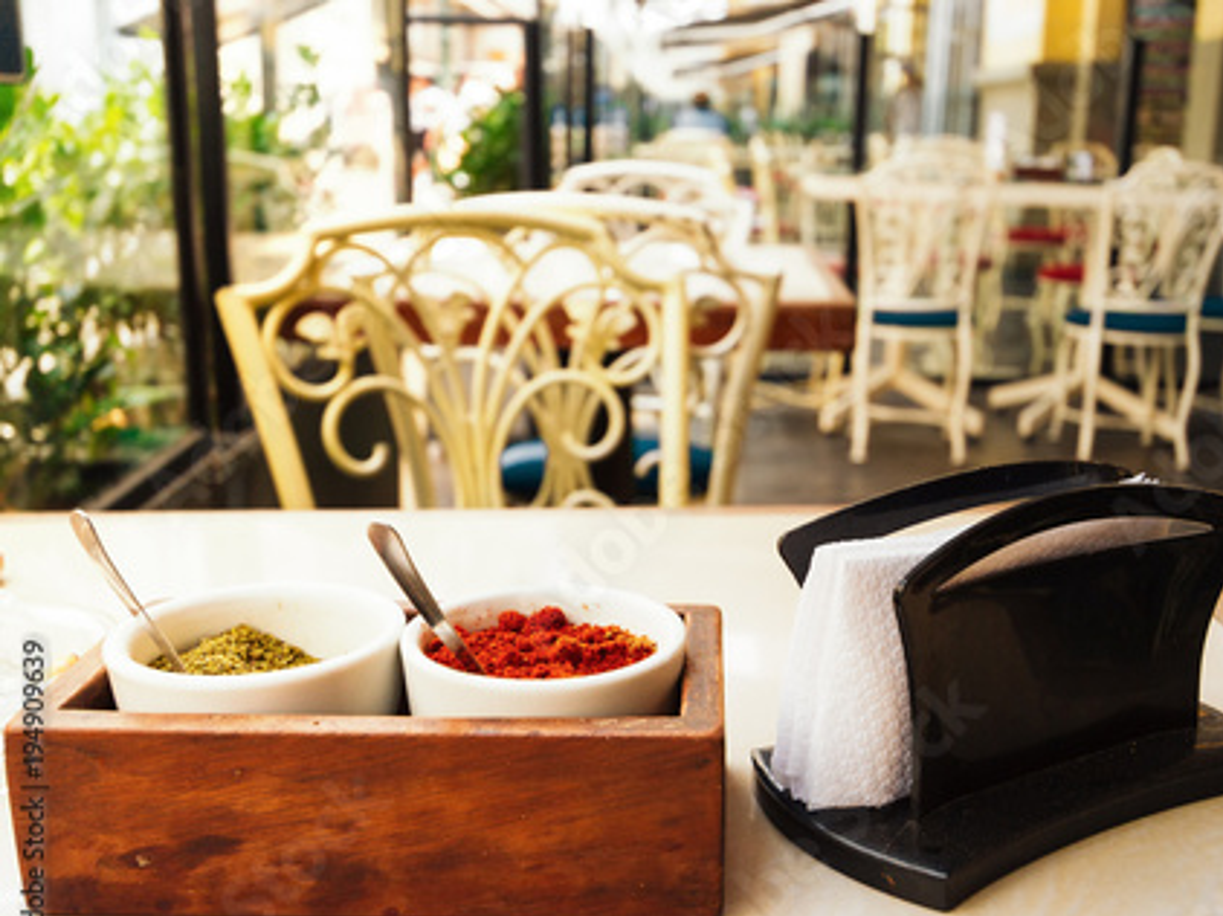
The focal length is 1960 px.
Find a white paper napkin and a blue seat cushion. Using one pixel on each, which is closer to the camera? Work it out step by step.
White paper napkin: at (850, 676), depth ≈ 60.8 cm
Blue seat cushion: at (647, 485), depth ≈ 192.7 cm
Comparison: 60.8 < 192.7
Closer to the camera: white paper napkin
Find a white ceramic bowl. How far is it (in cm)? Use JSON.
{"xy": [288, 618], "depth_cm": 65.8}
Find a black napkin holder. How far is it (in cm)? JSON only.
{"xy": [1038, 676], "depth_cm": 62.4}
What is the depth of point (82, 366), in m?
1.546
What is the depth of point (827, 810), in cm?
61.4
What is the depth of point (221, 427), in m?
1.875
